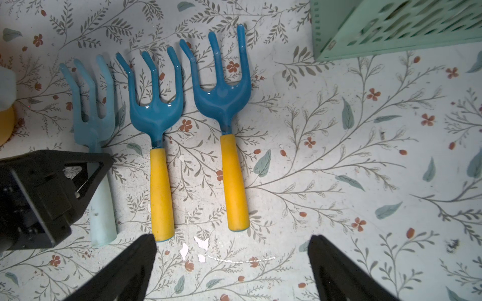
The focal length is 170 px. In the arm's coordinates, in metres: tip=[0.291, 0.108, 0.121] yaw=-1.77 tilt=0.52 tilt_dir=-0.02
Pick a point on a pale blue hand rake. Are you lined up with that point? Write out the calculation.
Pale blue hand rake: at (91, 125)
Going straight down, the gripper lands at: (244, 200)
Gap right in the picture ≈ -0.208 m
Gap up in the picture ≈ 0.086 m
Picture right, in the arm's axes = (cos(yaw), sin(yaw)) = (cos(-1.77), sin(-1.77)) = (-0.198, -0.980)
Picture up, in the arm's axes = (-sin(yaw), cos(yaw)) = (0.980, -0.198)
Move = gap right × picture right + gap up × picture up = -0.208 × (-0.198, -0.980) + 0.086 × (0.980, -0.198) = (0.125, 0.187) m
New position = tip + move = (0.291, 0.108) + (0.125, 0.187) = (0.416, 0.295) m
Length of the move = √(0.125² + 0.187²) = 0.225 m
Lined up (within 0.02 m)? 0.225 ≥ 0.02, so no
